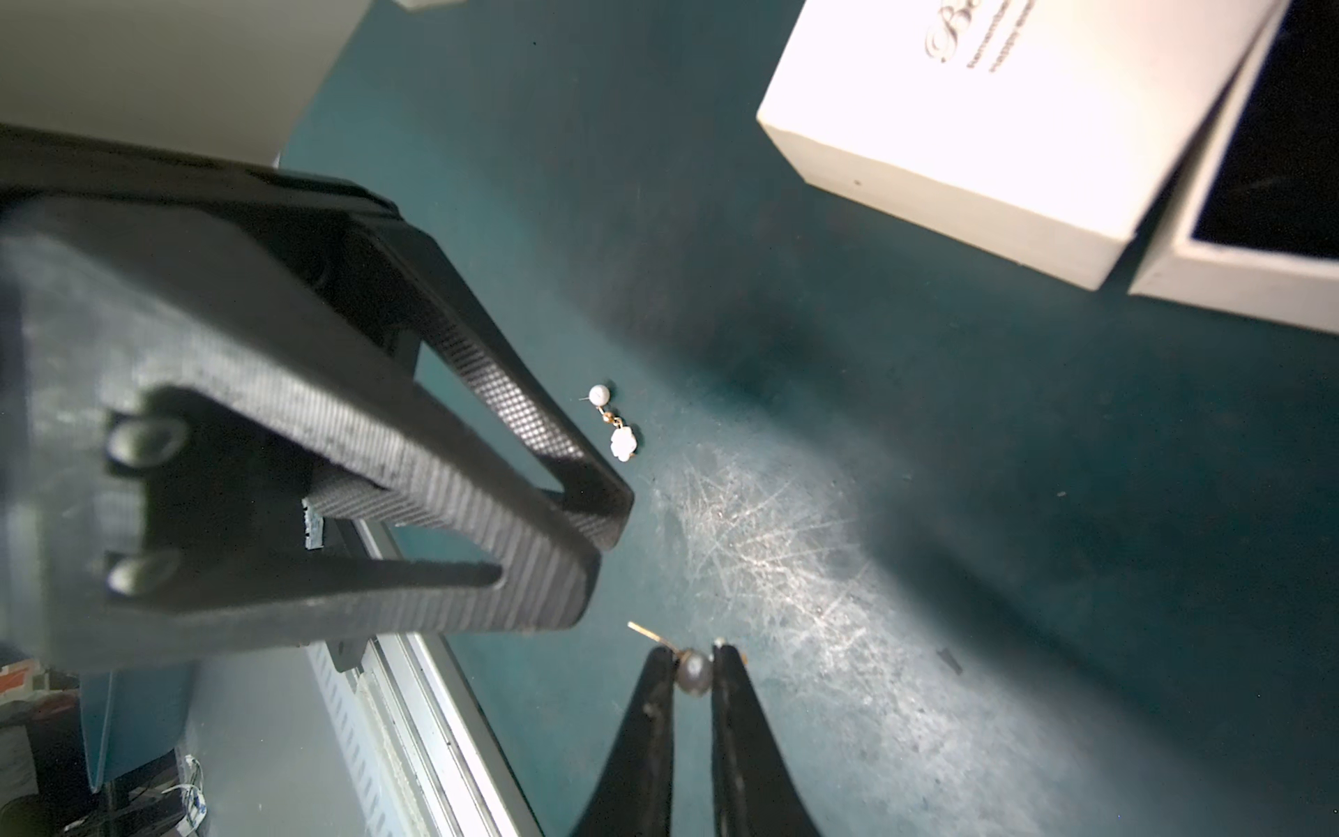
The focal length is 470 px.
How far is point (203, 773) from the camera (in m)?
0.506
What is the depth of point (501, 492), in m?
0.074
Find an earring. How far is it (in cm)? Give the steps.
Location: (625, 440)
Opposite edges: (593, 386), (630, 457)
Size in the image = √((630 - 593)² + (457 - 386)²) = 80 px
Actual size ≈ 3.1 cm
Depth = focal length · actual size / size in the image = 470 · 3.1 / 80 = 18.2 cm
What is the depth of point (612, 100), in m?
0.193
